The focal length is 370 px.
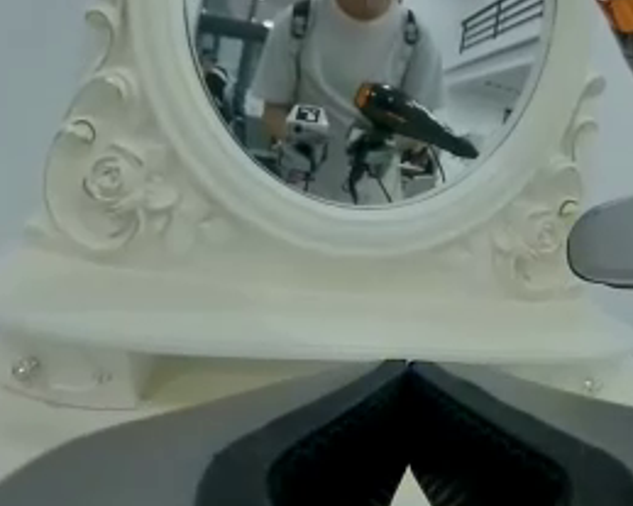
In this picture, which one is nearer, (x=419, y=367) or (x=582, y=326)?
(x=419, y=367)

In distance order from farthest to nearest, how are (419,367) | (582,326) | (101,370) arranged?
(582,326) > (101,370) > (419,367)

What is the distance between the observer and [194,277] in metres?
0.409

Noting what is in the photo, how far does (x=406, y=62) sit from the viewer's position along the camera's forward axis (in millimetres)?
374

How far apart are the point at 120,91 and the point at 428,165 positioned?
33.9 cm

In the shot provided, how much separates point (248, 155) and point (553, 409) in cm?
36.5

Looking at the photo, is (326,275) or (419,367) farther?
(326,275)

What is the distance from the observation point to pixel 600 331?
0.355m

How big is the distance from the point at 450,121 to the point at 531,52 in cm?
14.4

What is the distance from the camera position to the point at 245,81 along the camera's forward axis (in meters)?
0.375

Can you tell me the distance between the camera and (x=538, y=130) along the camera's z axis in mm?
370

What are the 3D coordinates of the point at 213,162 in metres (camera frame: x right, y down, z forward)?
(-0.103, -0.087, 0.362)

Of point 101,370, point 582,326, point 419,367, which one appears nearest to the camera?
point 419,367

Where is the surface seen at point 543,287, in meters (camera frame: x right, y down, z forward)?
(0.295, 0.055, 0.431)

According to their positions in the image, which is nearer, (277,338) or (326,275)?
(277,338)

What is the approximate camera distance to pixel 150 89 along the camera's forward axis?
1.107 feet

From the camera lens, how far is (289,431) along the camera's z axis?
0.078 m

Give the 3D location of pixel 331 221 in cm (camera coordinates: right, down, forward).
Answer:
(1.5, -3.3, 39.3)

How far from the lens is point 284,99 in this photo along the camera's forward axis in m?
0.383

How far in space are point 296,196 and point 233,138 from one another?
9.1 cm

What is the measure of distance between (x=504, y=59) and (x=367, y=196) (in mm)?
242

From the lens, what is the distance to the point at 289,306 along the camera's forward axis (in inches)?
15.29

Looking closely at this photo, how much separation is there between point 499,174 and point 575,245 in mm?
323
